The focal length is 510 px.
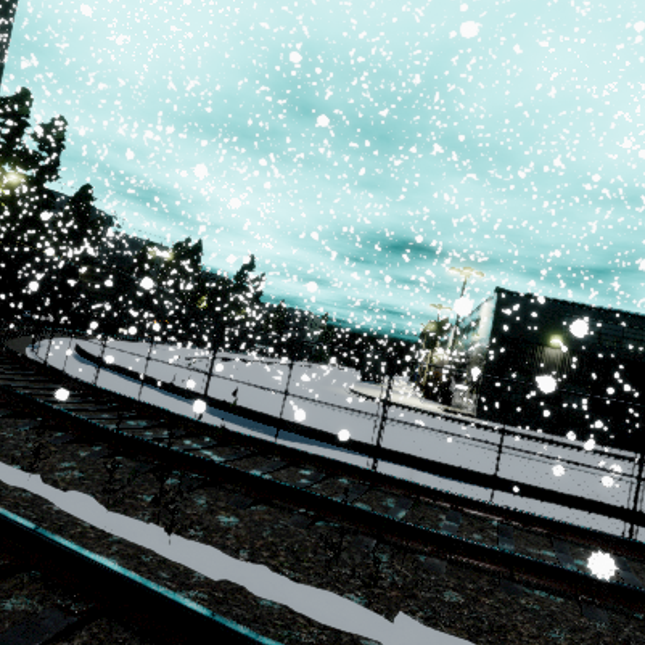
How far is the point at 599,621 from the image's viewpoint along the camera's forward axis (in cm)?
423

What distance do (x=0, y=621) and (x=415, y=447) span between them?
10484 mm

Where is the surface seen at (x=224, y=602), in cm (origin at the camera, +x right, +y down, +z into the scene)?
(-66, 193, 358)

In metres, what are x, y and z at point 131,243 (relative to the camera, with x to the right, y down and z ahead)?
(-27.90, -11.45, 77.35)

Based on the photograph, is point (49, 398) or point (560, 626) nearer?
point (560, 626)

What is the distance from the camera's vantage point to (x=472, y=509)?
694cm

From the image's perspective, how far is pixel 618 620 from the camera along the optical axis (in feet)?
14.2

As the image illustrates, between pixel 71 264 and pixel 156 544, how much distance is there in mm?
39255

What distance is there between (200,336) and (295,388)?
30.4m

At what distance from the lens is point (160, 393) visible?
51.9ft

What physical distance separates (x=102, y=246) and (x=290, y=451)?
62.1 m

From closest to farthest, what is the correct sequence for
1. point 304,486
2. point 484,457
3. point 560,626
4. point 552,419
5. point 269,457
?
point 560,626 < point 304,486 < point 269,457 < point 484,457 < point 552,419

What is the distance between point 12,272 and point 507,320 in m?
31.3

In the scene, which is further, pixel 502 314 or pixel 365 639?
pixel 502 314

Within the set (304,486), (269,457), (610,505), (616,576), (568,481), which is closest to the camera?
(616,576)

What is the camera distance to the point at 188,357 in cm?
3517

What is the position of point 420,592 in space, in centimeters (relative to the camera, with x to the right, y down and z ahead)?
(77, 211, 397)

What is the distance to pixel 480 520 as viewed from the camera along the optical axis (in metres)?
6.85

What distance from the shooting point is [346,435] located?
770 cm

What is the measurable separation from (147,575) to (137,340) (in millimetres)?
40363

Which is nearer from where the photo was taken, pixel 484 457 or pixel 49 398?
pixel 49 398

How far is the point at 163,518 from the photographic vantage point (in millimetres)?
5036

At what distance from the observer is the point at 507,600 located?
4344 mm
